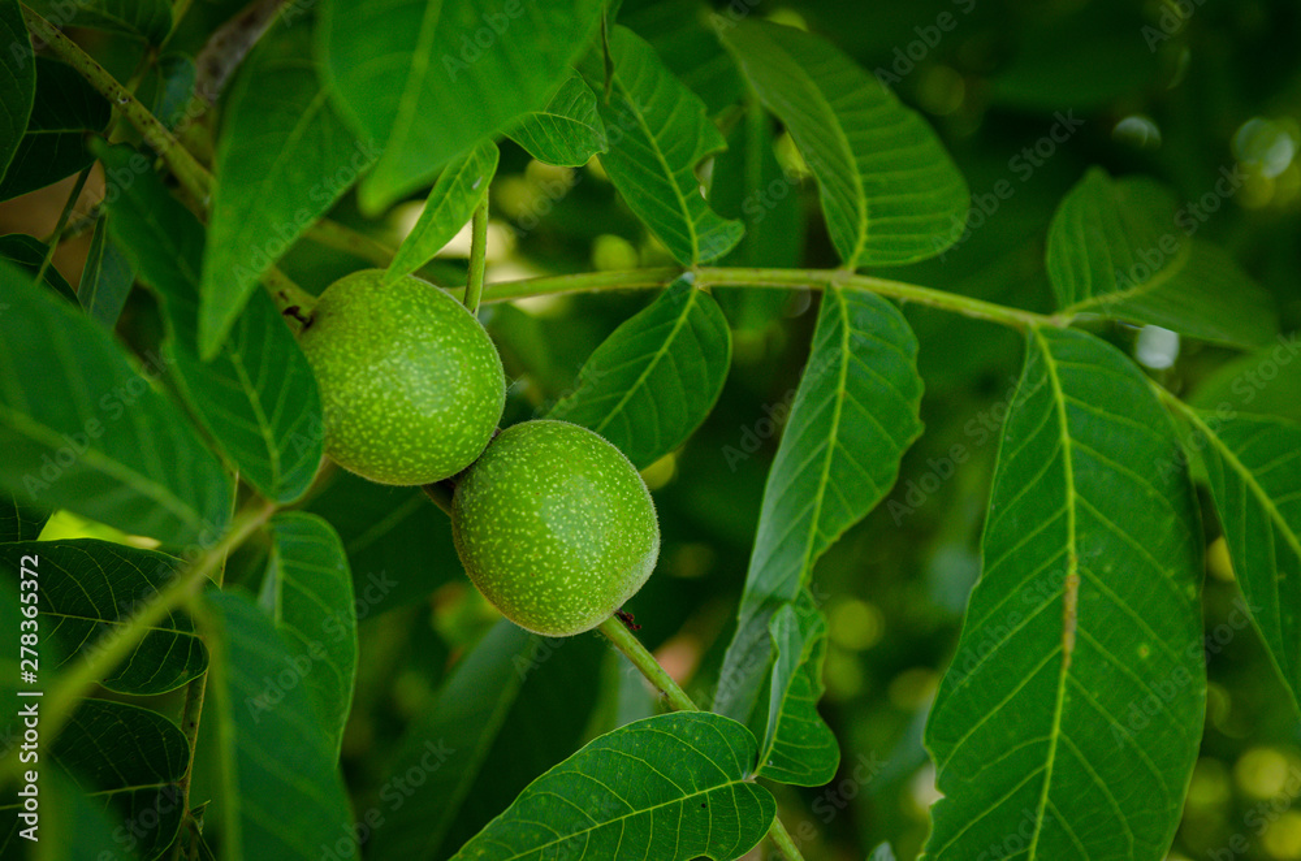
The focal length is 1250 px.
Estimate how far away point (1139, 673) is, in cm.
25.8
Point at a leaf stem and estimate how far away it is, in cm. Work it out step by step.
Position in the image: (776, 282)
Endpoints: (489, 288), (1067, 319)
Size in pixels = sqrt((1067 - 489)^2 + (319 - 288)^2) = 579 px
Physical size ≈ 13.5 cm
Distance = focal length * physical size / size in pixels = 1250 * 13.5 / 579 = 29.1 cm
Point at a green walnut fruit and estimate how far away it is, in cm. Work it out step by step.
Position in the image: (556, 527)
Endpoints: (504, 431), (605, 618)
Size in pixels = sqrt((605 - 504)^2 + (618 - 431)^2) = 213 px
Physical size ≈ 4.1 cm
Distance = focal length * physical size / size in pixels = 1250 * 4.1 / 213 = 24.1 cm
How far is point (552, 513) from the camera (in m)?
0.238
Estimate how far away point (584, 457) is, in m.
0.244
